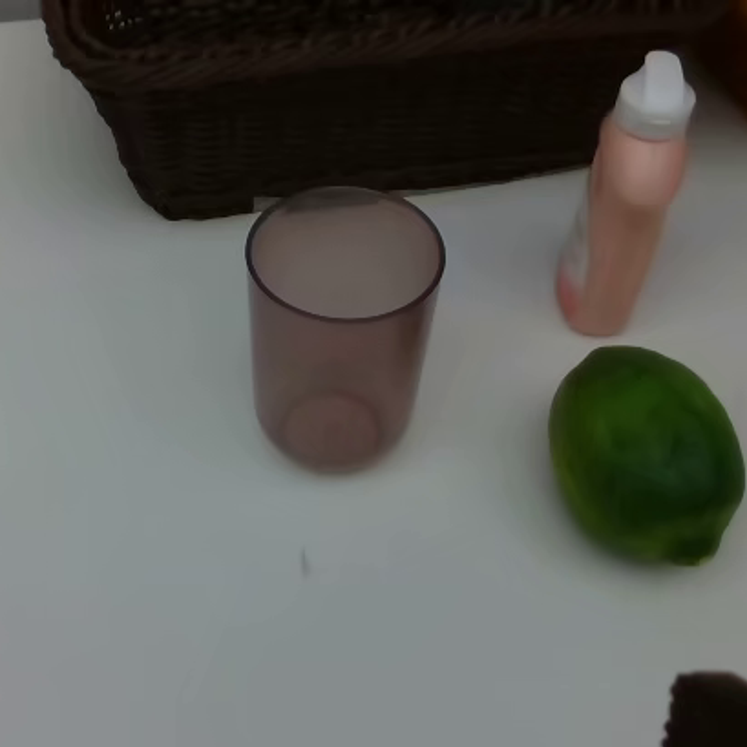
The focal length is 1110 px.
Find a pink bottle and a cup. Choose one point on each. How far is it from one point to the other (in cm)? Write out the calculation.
Pink bottle: pixel (629, 203), depth ≈ 44.9 cm
Cup: pixel (342, 327), depth ≈ 39.0 cm
Difference across the image ≈ 13.1 cm
Depth difference = 44.9 − 39.0 = 5.9 cm
Straight-line distance = √(difference across the image² + depth difference²) = √(13.1² + 5.9²) = 14.4 cm
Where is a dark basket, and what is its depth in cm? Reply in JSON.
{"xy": [373, 130], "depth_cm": 52.5}
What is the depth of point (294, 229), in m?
0.421
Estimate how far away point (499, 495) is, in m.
0.458
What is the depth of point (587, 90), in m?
0.523
